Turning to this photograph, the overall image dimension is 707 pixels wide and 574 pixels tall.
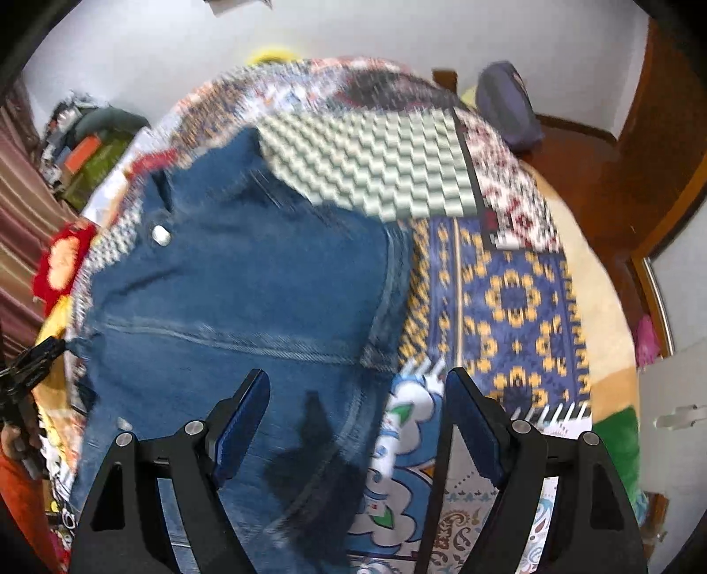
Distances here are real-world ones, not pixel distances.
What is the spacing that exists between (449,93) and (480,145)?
0.221 metres

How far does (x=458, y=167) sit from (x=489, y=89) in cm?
117.7

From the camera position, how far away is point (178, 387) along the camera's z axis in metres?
0.185

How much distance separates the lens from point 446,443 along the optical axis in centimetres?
14.7

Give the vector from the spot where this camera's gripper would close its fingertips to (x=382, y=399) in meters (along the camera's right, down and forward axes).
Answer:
(0.015, 0.028, 0.034)

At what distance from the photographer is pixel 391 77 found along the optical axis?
0.383 m

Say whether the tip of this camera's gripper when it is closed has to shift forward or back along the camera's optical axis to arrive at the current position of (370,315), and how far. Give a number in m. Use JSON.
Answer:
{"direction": "forward", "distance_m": 0.048}

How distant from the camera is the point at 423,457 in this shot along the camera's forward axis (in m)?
0.147

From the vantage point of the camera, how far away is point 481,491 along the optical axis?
0.404 ft

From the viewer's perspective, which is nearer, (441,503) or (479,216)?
(441,503)

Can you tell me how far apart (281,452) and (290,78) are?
0.653 metres

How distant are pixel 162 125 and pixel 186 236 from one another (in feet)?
1.774

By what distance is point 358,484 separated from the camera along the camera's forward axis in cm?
14.4

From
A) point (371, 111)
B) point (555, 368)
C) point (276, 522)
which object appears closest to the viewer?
point (276, 522)

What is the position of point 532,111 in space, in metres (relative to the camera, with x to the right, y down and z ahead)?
(0.849, -0.905, 0.868)

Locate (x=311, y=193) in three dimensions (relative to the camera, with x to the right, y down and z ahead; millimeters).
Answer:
(-46, -106, 258)

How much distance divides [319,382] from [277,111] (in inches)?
14.57

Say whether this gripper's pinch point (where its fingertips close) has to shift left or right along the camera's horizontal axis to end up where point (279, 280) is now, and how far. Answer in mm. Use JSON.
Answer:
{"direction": "left", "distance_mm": 60}

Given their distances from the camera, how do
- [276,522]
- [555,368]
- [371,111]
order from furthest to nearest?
[371,111] > [555,368] > [276,522]

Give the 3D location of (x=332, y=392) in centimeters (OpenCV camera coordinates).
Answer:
(-1.6, 6.0, 16.6)

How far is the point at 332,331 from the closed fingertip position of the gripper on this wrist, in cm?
5.3

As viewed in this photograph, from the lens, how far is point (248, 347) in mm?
188

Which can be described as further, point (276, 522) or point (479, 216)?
point (479, 216)

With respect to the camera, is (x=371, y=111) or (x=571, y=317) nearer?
(x=571, y=317)

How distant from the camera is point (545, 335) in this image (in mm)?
156

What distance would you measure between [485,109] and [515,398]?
1.337 meters

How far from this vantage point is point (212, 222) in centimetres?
22.3
